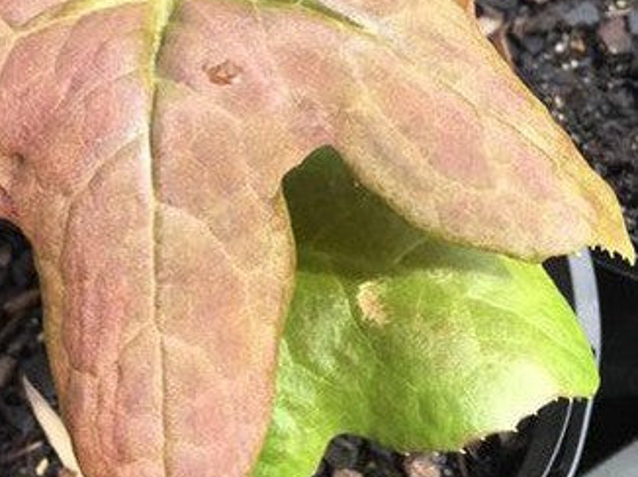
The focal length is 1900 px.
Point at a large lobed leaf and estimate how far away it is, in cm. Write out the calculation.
Location: (406, 333)
Edge pixels: (288, 313), (597, 376)
Size in pixels = √((597 − 288)² + (376 − 313)²) = 315 px
True size ≈ 6.7 cm
Distance from the camera = focal length × true size / size in pixels = 1900 × 6.7 / 315 = 40.4 cm
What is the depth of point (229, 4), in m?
0.376
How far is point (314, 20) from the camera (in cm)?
36.9
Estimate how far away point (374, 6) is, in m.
0.369
